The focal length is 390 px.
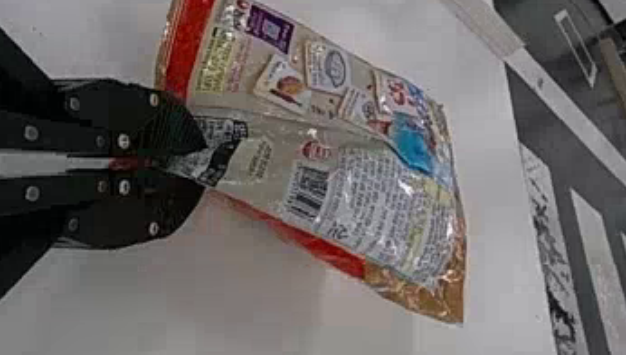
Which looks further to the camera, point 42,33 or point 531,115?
point 531,115

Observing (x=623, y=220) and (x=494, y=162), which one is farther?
(x=623, y=220)

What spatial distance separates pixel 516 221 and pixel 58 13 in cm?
50.4

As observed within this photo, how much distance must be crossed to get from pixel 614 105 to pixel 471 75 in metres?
6.47

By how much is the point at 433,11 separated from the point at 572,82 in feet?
15.52

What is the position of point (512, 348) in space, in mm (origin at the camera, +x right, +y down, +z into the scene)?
(197, 168, 385)

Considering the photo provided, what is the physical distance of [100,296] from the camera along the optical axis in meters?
0.19

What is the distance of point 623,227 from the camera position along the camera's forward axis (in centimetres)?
350.9

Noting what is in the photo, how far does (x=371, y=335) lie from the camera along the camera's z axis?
28.2cm

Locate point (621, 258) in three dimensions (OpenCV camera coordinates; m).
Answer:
(2.544, 0.665, 3.167)

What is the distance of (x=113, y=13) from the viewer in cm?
24.6

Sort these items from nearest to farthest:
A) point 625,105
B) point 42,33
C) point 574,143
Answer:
point 42,33
point 574,143
point 625,105

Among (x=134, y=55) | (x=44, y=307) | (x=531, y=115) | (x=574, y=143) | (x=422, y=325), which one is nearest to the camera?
(x=44, y=307)

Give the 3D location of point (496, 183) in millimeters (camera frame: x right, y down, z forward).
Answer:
(234, 8, 493)

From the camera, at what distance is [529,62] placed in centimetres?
351.7

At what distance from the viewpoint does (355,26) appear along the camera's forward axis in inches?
16.58

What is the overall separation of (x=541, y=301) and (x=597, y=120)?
512.4 cm

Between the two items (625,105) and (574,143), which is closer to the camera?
(574,143)

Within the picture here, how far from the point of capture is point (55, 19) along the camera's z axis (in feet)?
0.73

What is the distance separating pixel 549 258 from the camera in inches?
90.07

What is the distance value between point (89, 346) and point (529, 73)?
3.93 meters

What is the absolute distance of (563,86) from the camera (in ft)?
13.20

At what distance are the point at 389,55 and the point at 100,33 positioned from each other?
305 millimetres
